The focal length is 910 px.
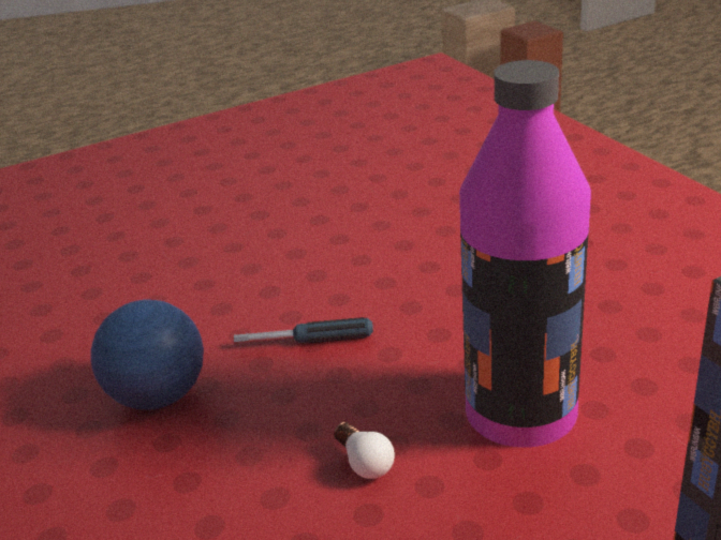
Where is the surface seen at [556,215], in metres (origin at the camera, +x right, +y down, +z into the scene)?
(0.093, -0.026, 0.431)

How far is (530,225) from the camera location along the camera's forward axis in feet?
1.414

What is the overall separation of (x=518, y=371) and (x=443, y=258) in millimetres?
212

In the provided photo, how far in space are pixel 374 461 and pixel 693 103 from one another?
90.24 inches

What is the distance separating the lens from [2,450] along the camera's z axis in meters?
0.544

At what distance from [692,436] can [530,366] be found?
0.144 metres

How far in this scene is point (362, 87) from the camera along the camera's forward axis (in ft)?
3.232

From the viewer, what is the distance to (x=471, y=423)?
52.7 cm

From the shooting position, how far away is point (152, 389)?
0.530 meters

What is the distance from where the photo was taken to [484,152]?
0.442 m

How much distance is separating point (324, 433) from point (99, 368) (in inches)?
5.37

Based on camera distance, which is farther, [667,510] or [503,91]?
[667,510]

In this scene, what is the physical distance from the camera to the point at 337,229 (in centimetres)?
73.1

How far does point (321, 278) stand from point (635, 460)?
27.2 cm

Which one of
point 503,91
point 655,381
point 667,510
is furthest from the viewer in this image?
point 655,381

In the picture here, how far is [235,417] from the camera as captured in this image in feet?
1.808

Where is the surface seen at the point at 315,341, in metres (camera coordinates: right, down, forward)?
(-0.029, 0.047, 0.603)

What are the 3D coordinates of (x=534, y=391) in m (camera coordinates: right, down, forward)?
(0.094, 0.065, 0.486)

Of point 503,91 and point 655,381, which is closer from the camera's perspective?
point 503,91

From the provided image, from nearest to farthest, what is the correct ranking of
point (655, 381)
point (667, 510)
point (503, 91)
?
1. point (503, 91)
2. point (667, 510)
3. point (655, 381)

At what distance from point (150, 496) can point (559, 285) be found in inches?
9.81

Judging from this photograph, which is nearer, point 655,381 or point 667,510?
point 667,510

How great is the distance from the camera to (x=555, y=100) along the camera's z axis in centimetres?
42.2
